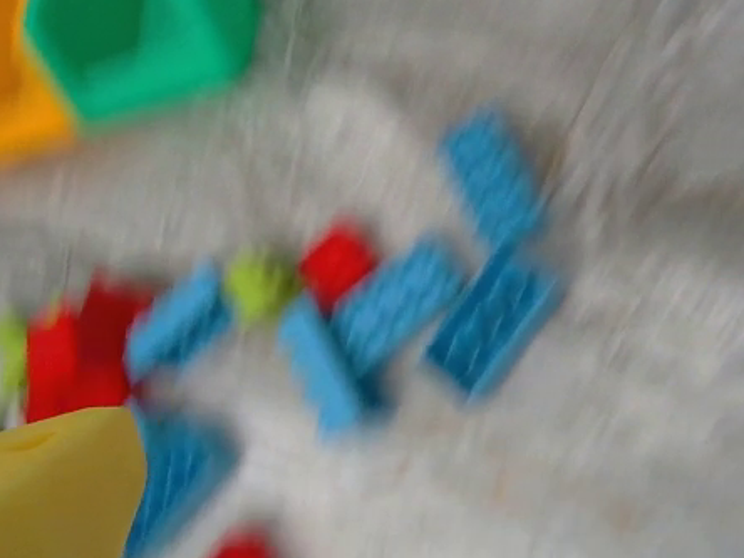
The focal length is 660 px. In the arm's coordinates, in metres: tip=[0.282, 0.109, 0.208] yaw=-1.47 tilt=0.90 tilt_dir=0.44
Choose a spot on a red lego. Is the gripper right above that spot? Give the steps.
Red lego: pixel (342, 258)
Where the gripper would land: (650, 440)
Error right in the picture ≈ -0.134 m
Error up in the picture ≈ 0.087 m
Picture right, in the arm's axes = (cos(yaw), sin(yaw)) = (cos(-1.47), sin(-1.47)) = (0.101, -0.995)
Picture up, in the arm's axes = (-sin(yaw), cos(yaw)) = (0.995, 0.101)
Move = error right * picture right + error up * picture up = -0.134 * (0.101, -0.995) + 0.087 * (0.995, 0.101) = (0.073, 0.142) m
Goal = tip + move = (0.282, 0.109) + (0.073, 0.142) = (0.355, 0.251) m
Distance to move = sqrt(0.073^2 + 0.142^2) = 0.160 m
Lined up (within 0.02 m)? 0.160 >= 0.02, so no
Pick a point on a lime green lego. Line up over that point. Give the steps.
Lime green lego: pixel (260, 284)
Where the gripper would land: (650, 440)
Error right in the picture ≈ -0.173 m
Error up in the picture ≈ 0.077 m
Picture right, in the arm's axes = (cos(yaw), sin(yaw)) = (cos(-1.47), sin(-1.47)) = (0.101, -0.995)
Picture up, in the arm's axes = (-sin(yaw), cos(yaw)) = (0.995, 0.101)
Move = error right * picture right + error up * picture up = -0.173 * (0.101, -0.995) + 0.077 * (0.995, 0.101) = (0.059, 0.180) m
Goal = tip + move = (0.282, 0.109) + (0.059, 0.180) = (0.341, 0.289) m
Distance to move = sqrt(0.059^2 + 0.180^2) = 0.189 m
Already lined up (within 0.02 m)? 0.189 >= 0.02, so no
